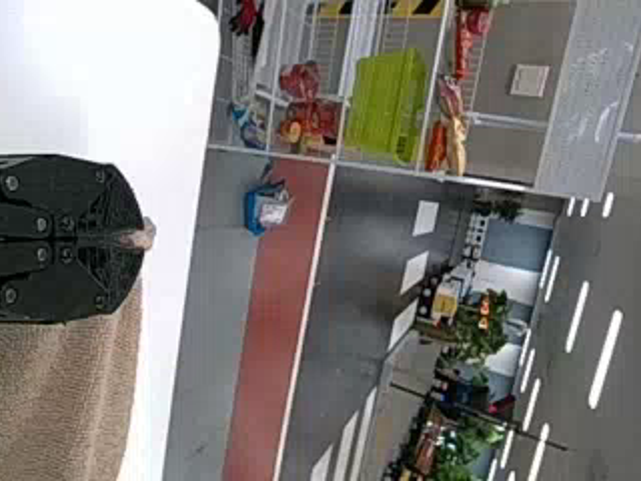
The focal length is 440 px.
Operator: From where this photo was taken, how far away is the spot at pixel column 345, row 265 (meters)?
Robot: 4.108
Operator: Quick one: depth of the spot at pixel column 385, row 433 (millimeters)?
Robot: 8038
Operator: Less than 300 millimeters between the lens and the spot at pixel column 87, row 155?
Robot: no
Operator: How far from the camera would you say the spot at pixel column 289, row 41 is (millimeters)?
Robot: 2165
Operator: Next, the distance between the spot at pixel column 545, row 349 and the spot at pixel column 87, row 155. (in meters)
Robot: 10.914
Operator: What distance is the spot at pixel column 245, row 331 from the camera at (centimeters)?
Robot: 274.0
